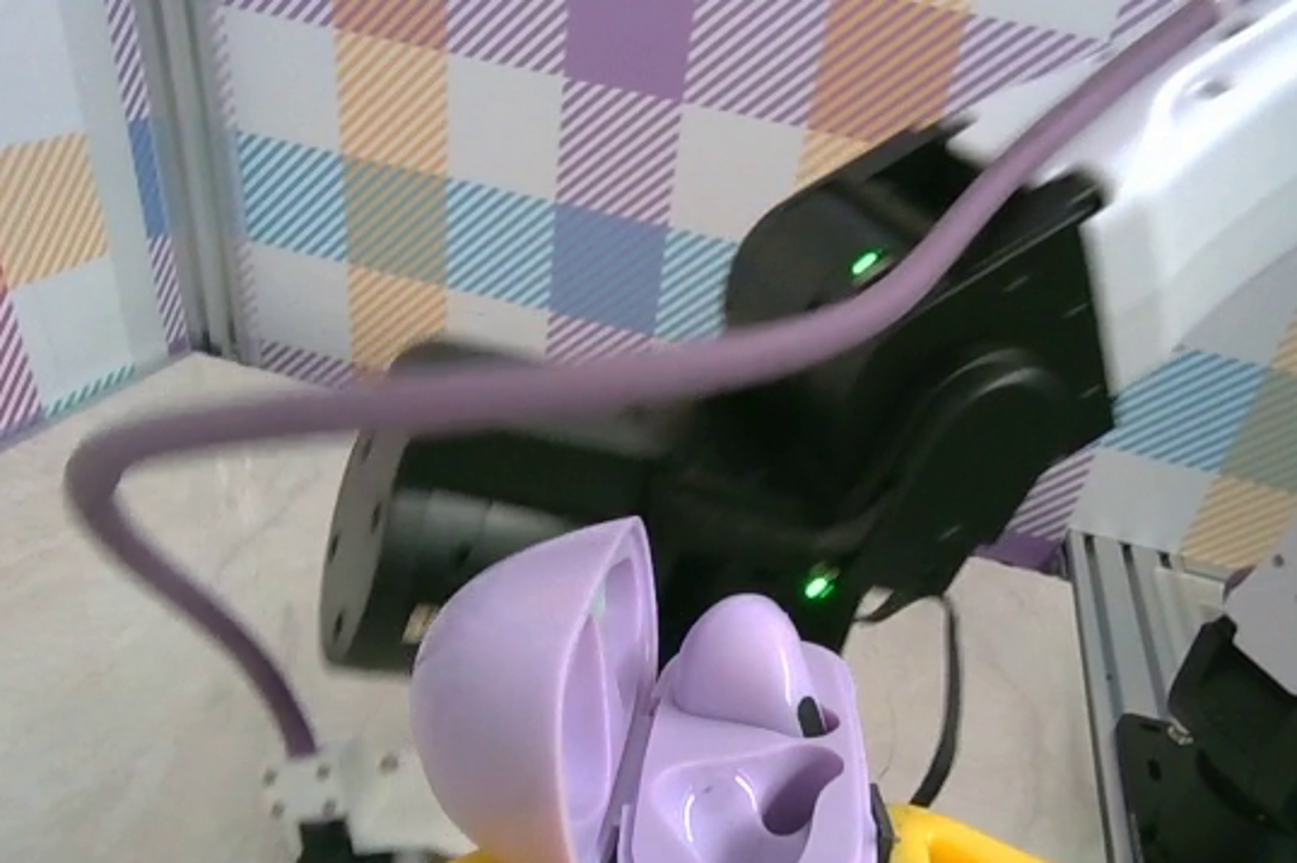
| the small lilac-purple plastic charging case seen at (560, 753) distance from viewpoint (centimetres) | 7 |
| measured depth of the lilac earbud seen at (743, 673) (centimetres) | 9 |
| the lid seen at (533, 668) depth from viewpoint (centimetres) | 7 |
